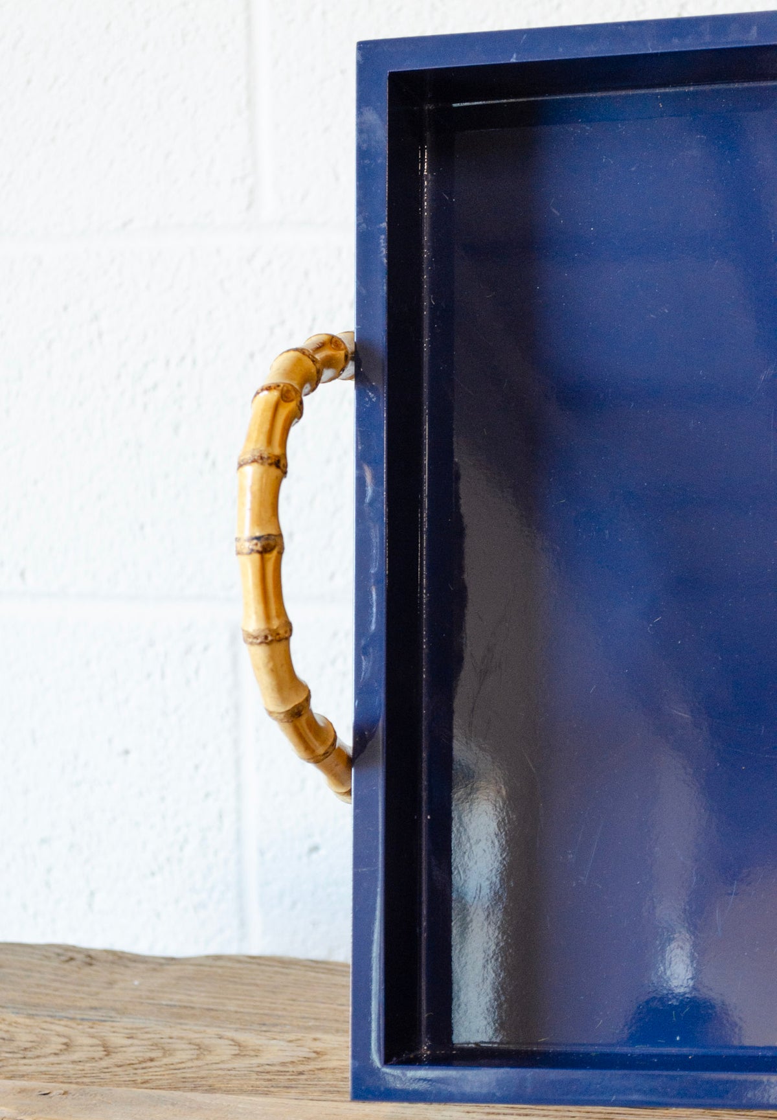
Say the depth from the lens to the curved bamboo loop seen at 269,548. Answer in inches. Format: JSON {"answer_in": 18.2}
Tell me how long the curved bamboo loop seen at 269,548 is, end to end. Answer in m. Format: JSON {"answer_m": 0.140}
